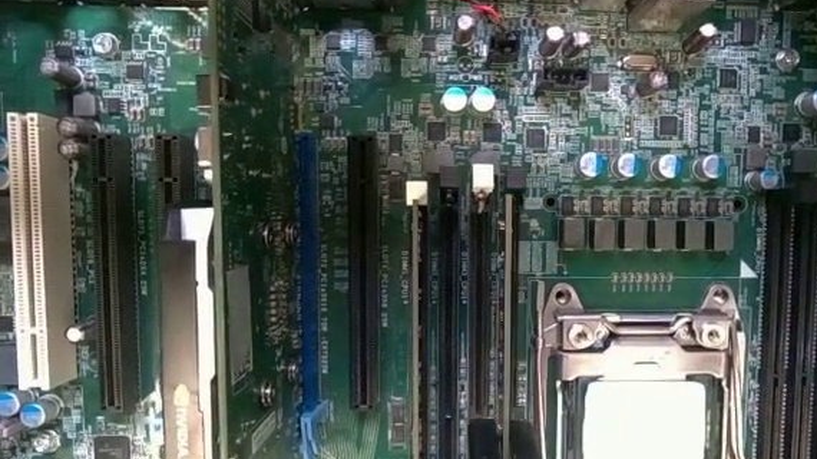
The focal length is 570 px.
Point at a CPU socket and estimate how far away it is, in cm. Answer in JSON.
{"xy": [637, 403], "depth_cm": 19.2}
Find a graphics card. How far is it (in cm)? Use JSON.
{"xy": [185, 387], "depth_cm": 12.2}
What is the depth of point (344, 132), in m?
0.189
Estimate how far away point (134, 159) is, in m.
0.186
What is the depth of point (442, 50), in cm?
18.8
